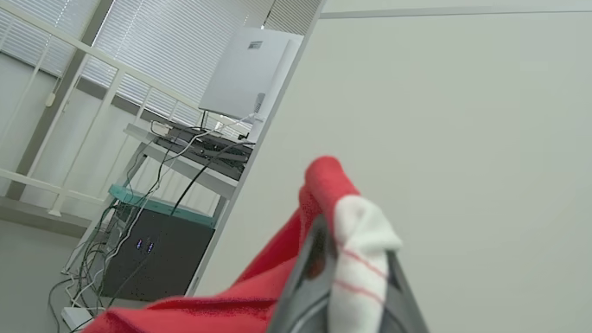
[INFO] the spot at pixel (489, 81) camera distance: 30 inches
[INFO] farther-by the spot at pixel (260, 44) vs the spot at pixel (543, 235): 40 inches
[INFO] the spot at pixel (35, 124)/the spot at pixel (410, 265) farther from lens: The spot at pixel (35, 124)
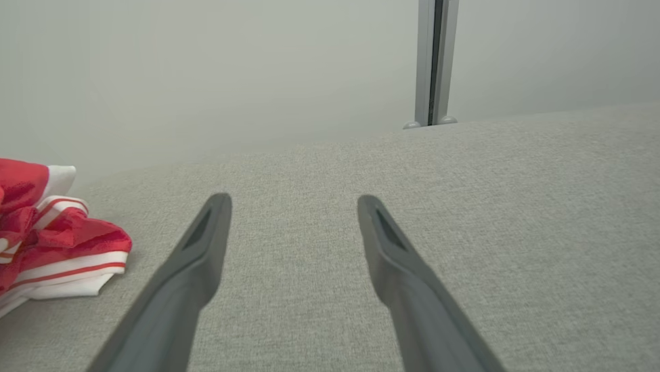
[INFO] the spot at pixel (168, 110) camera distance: 26 inches
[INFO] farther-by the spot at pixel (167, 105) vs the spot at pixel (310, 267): 17 inches
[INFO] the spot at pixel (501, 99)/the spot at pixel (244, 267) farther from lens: The spot at pixel (501, 99)
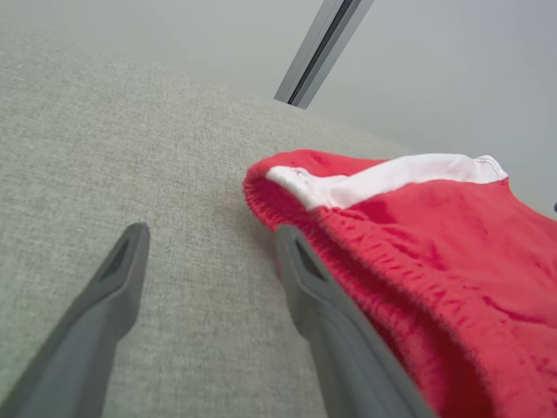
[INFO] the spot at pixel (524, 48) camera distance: 24 inches
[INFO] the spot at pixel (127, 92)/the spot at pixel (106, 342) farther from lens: The spot at pixel (127, 92)
